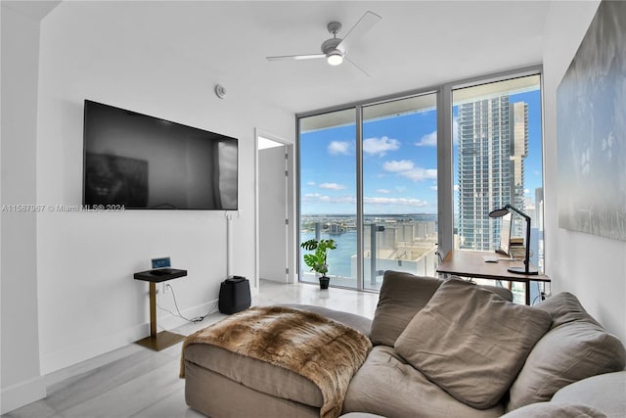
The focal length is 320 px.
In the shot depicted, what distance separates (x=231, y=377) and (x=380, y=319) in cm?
88

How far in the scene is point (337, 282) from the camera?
4.90 metres

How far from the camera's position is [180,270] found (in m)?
3.01

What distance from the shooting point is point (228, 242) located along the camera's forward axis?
12.7ft

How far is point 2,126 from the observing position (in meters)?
1.86

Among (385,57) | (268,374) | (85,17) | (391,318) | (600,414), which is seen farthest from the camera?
(385,57)

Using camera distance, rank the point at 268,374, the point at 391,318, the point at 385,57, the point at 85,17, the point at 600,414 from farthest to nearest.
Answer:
the point at 385,57
the point at 85,17
the point at 391,318
the point at 268,374
the point at 600,414

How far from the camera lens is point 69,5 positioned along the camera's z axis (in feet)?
7.70

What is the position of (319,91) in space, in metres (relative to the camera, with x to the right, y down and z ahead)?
(0.08, -1.53, 4.20)

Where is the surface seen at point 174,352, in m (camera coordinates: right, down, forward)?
(-1.14, 1.18, 2.65)

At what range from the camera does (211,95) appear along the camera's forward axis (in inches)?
144

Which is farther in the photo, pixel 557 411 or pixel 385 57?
pixel 385 57

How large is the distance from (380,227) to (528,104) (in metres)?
2.23

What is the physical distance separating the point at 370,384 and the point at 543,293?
2226 millimetres

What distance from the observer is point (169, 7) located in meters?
2.47

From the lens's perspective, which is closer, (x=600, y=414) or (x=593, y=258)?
(x=600, y=414)

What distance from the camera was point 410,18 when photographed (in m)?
2.60

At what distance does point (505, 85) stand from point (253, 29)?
2.85 m

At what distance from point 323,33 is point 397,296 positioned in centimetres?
229

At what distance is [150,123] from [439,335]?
283 cm

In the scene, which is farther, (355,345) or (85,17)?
(85,17)

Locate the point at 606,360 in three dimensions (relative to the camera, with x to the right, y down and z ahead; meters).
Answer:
(0.88, 0.46, 0.97)

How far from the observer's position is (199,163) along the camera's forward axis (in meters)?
3.39
